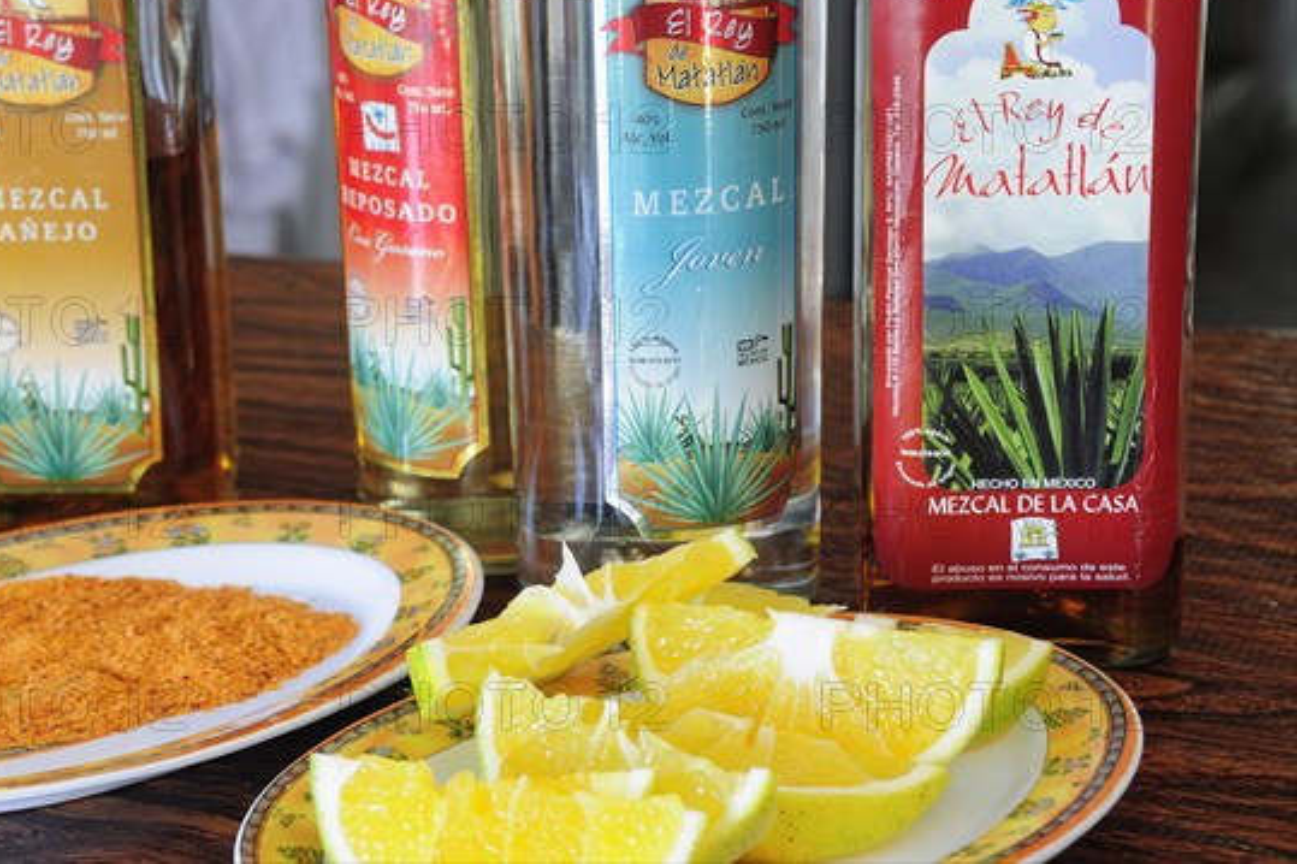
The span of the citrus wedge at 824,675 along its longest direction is seven centimetres.
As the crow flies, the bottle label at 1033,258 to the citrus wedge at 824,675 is eleven centimetres.
